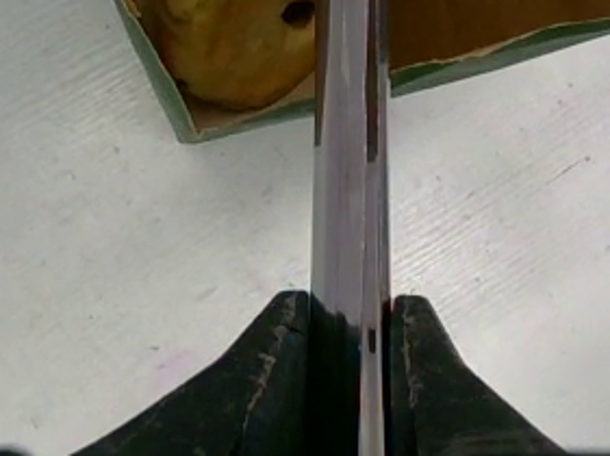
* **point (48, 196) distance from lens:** 16.6 in
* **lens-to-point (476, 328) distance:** 18.0 in
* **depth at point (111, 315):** 17.0 in
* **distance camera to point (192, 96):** 15.2 in
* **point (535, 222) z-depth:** 18.0 in
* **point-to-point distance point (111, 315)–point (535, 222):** 8.9 in
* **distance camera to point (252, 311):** 17.4 in
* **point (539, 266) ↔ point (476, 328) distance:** 1.9 in
